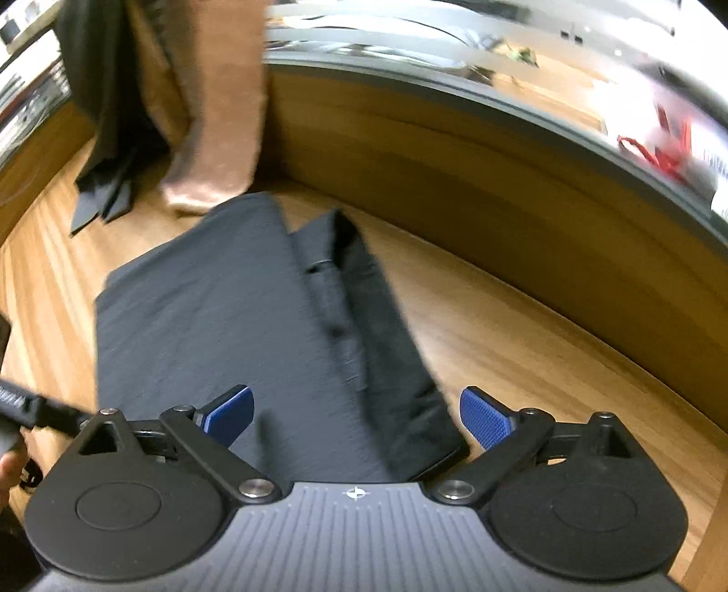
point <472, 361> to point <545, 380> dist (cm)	5.6
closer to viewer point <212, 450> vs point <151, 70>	point <212, 450>
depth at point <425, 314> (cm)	24.2
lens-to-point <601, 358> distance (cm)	20.3
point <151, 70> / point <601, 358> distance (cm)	51.9
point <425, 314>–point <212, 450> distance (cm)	19.7
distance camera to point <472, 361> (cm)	22.2
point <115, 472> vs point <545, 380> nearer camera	point <115, 472>
